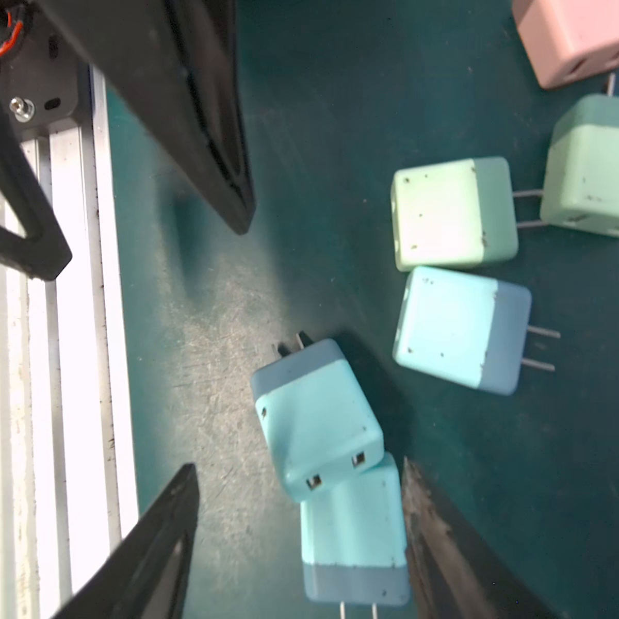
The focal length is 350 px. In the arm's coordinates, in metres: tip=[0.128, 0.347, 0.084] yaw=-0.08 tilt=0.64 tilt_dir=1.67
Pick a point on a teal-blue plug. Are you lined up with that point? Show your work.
Teal-blue plug: pixel (322, 430)
Where the gripper would land if lowered straight down: (317, 463)
Error right in the image ≈ 0.001 m
Error up in the image ≈ 0.009 m
Image right, in the arm's axes = (cos(yaw), sin(yaw)) = (cos(-0.08), sin(-0.08)) = (0.997, -0.080)
Image up, in the arm's axes = (-sin(yaw), cos(yaw)) = (0.080, 0.997)
Move = error right × image right + error up × image up = 0.001 × (0.997, -0.080) + 0.009 × (0.080, 0.997) = (0.002, 0.009) m
New position = tip + move = (0.128, 0.347) + (0.002, 0.009) = (0.130, 0.356) m
Distance to move = √(0.002² + 0.009²) = 0.009 m
Lined up (within 0.02 m)? 0.009 < 0.02, so yes
